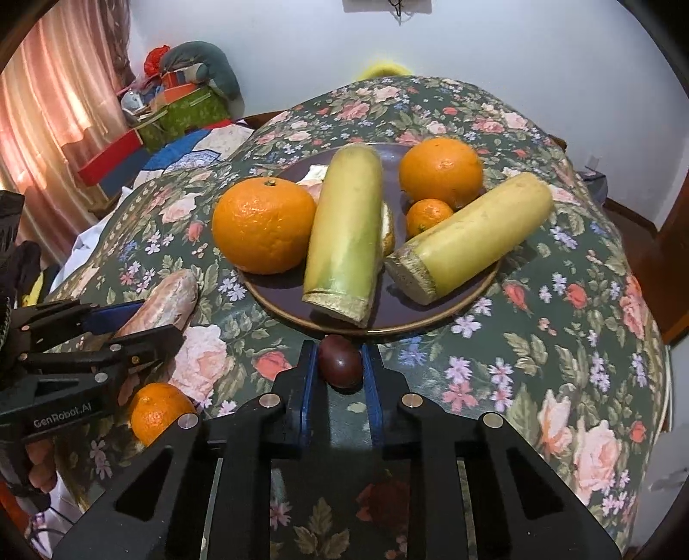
(1) From the camera's point of view, how much farther is the point at column 205, row 138 than the mandarin seen at column 159, row 412? No need to be exact.
Solution: 0.70 m.
(2) farther from camera: the small dark fruit seen at column 340, row 362 than the point at column 389, row 203?
Solution: No.
(3) Order the point at column 287, row 388 and the point at column 520, row 314 by distance to the camera: which is closest?
Solution: The point at column 287, row 388.
(4) Which object lies further away from the lens, the plate seen at column 431, row 319 or the point at column 274, row 184?
Solution: The point at column 274, row 184.
